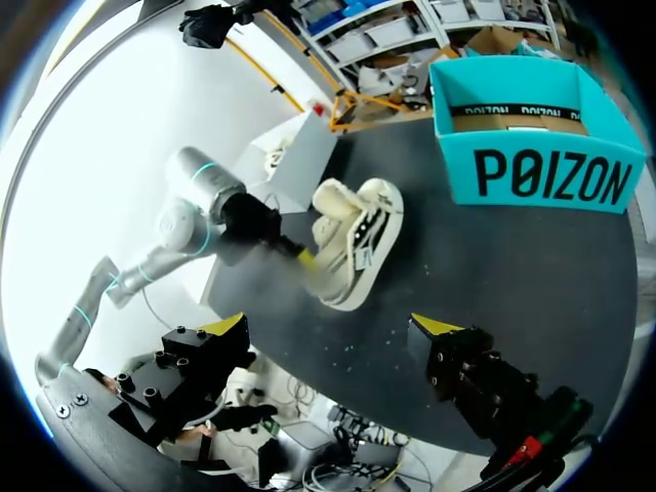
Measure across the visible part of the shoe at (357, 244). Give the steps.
Physical size ≈ 13.3 cm
Endpoints: (316, 242), (392, 246)
Size in pixels = √((392 - 316)² + (246 - 242)²) = 76 px
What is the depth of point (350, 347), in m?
0.34
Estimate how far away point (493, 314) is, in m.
0.23
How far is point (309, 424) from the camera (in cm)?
85.2
